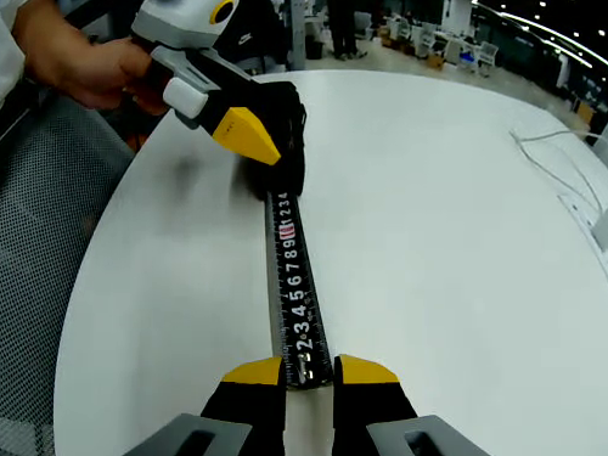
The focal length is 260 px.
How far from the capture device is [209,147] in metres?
0.29

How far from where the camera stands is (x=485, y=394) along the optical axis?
100 mm

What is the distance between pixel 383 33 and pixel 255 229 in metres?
4.90

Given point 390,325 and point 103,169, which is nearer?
point 390,325

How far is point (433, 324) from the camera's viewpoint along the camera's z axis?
0.440 feet

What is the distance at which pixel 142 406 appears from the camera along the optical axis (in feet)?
0.34

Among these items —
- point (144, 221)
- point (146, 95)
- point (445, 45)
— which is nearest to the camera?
point (146, 95)

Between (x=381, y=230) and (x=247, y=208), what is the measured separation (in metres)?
0.11

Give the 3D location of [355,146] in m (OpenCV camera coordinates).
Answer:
(0.052, -0.083, 0.250)

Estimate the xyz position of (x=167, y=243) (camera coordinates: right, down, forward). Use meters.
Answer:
(-0.111, 0.013, 0.188)

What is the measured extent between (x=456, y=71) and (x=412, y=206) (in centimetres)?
388.0

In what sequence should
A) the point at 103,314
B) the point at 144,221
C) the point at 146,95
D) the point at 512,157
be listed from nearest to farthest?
1. the point at 103,314
2. the point at 146,95
3. the point at 144,221
4. the point at 512,157

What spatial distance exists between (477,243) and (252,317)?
0.565 feet

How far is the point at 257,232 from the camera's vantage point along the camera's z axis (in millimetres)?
193

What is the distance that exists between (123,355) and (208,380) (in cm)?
6.6

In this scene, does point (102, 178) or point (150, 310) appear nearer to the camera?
point (150, 310)

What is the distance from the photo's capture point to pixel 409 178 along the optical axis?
21.7cm

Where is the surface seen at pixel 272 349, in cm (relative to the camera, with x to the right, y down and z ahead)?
(-1.8, 6.8, 13.1)

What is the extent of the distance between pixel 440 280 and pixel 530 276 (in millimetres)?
91

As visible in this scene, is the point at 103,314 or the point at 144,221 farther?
the point at 144,221

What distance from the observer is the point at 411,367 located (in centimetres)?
11.9

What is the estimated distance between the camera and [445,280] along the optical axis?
5.98 inches

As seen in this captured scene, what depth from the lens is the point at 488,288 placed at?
14.4 centimetres
